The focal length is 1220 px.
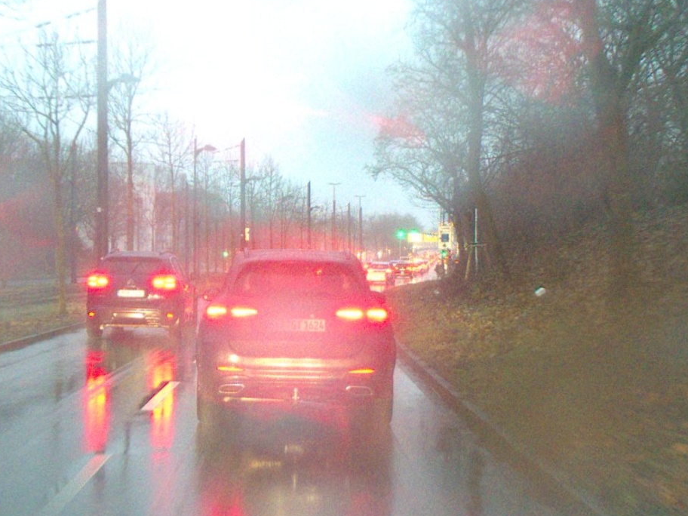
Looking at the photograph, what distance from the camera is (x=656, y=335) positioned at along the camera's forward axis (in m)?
13.3

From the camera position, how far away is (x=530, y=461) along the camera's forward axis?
8842 millimetres

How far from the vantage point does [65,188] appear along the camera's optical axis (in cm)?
2974

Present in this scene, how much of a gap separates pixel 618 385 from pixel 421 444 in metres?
2.28

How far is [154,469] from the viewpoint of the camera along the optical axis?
1039 centimetres

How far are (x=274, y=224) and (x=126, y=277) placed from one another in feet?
41.1

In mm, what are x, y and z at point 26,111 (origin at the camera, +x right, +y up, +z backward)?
(-7523, 3316, -28681)

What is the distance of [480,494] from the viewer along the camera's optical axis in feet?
34.1

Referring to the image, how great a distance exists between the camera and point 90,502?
7.79m

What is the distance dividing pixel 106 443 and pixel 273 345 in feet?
5.29

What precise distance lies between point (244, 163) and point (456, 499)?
3263mm

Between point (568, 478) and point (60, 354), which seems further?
point (60, 354)

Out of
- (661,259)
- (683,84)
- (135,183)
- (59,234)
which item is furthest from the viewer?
(135,183)

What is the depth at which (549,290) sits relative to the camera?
21742 millimetres

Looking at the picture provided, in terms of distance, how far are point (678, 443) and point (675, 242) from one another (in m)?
10.4

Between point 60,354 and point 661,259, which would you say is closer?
point 661,259

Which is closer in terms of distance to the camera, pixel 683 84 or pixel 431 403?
pixel 431 403

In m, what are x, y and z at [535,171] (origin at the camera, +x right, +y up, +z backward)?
(5.56, 2.39, -35.44)

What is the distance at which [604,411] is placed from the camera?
1032 cm

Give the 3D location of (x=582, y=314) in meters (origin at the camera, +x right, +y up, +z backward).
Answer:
(3.31, -0.75, -17.04)

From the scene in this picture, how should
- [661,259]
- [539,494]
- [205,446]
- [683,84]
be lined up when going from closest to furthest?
[539,494], [205,446], [661,259], [683,84]

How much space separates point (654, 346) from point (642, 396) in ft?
6.53

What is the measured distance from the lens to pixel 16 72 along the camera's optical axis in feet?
94.0
